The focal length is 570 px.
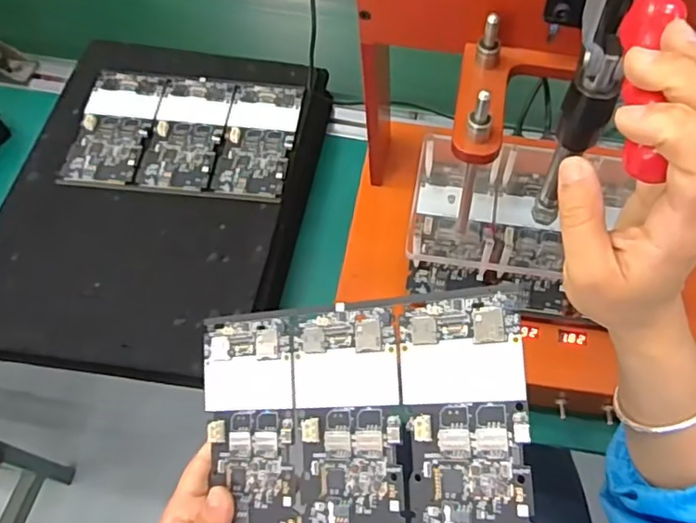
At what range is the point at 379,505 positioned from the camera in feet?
0.992

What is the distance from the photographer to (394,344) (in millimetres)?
312

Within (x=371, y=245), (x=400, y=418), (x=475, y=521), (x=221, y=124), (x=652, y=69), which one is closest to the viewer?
(x=652, y=69)

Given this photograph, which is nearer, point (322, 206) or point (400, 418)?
point (400, 418)

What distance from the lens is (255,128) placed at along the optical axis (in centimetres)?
59.5

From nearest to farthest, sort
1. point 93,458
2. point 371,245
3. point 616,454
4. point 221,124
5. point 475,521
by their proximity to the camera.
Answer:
point 475,521
point 616,454
point 371,245
point 221,124
point 93,458

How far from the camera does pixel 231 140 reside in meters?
0.590

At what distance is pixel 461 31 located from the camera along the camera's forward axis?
0.384 metres

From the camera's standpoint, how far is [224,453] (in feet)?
1.189

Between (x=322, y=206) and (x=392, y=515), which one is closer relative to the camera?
(x=392, y=515)

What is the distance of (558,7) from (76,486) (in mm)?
1277

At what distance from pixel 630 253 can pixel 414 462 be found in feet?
0.506

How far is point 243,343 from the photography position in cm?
36.7

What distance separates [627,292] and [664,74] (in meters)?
0.088

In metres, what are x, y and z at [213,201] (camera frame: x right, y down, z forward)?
(-0.121, -0.053, 0.558)

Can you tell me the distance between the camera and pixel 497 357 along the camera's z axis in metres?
0.281

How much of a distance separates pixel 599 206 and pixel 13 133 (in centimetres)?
64.3

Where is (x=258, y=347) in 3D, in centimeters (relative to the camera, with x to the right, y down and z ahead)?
(-5.4, 5.4, 35.9)

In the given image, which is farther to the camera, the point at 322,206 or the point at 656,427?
the point at 322,206

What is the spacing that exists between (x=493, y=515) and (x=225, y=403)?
0.180 metres

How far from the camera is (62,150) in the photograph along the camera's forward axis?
0.596 meters

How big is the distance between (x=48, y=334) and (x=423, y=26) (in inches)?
15.19

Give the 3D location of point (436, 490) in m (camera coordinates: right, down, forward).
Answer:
(0.047, 0.120, 0.287)
